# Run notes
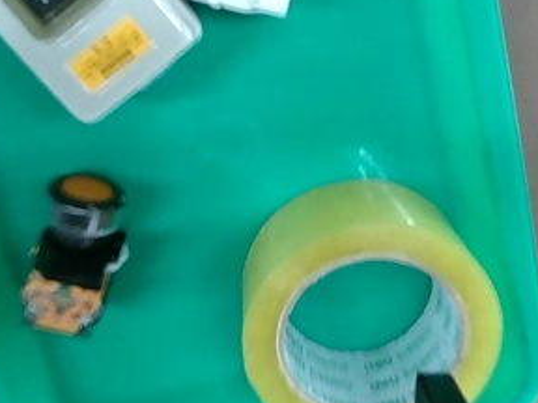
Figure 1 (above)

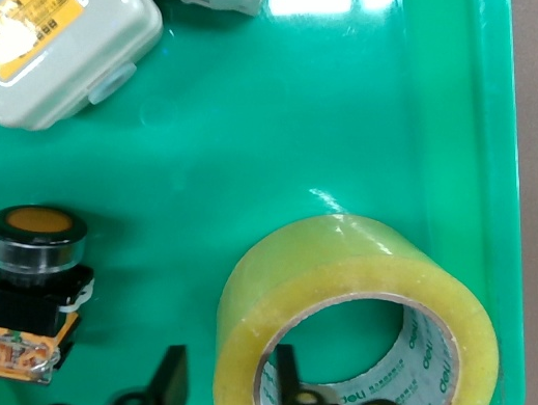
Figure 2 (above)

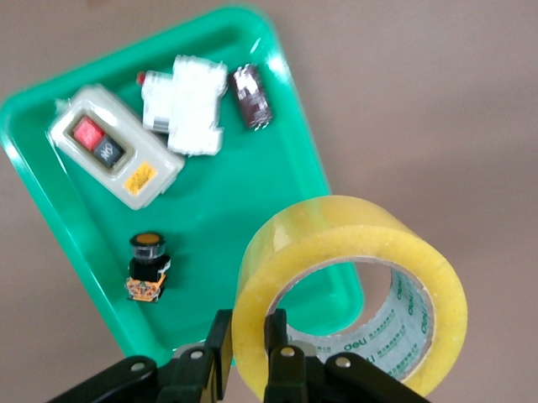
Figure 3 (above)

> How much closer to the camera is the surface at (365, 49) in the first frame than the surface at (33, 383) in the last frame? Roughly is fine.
0.08 meters
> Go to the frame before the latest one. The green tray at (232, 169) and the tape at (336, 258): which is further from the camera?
The green tray
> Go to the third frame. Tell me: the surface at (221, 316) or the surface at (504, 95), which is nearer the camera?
The surface at (221, 316)
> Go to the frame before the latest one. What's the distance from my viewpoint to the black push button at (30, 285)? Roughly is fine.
Approx. 0.15 meters
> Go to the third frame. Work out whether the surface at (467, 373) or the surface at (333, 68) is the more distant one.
The surface at (467, 373)
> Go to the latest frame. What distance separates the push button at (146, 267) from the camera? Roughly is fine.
Approx. 0.32 meters
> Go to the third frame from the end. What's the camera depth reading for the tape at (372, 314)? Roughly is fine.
Approx. 0.37 meters
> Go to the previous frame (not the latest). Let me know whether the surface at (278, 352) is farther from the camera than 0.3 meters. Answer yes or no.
No
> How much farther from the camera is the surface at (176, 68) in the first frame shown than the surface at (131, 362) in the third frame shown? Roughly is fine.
0.20 meters
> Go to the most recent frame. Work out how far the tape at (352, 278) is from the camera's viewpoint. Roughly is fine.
Approx. 0.33 meters
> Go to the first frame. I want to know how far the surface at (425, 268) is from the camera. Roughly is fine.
Approx. 0.30 meters
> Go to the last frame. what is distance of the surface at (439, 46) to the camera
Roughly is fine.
Approx. 0.30 meters
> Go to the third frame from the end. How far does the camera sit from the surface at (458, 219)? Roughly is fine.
Approx. 0.35 meters
